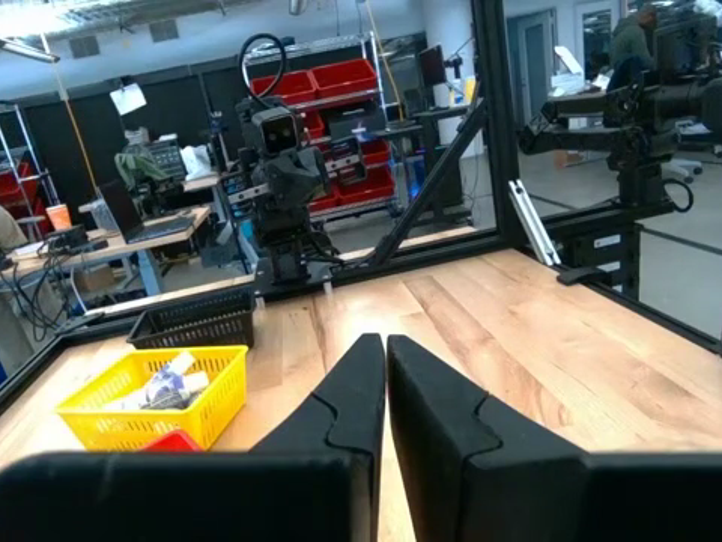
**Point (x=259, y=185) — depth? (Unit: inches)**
22.7 in

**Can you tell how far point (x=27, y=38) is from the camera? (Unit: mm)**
3874 mm

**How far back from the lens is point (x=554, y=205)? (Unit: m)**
3.767 m

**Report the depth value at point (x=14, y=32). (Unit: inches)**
150.5 in

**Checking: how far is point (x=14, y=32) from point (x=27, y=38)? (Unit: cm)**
9.6 cm

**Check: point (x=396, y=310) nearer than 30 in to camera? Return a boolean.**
true

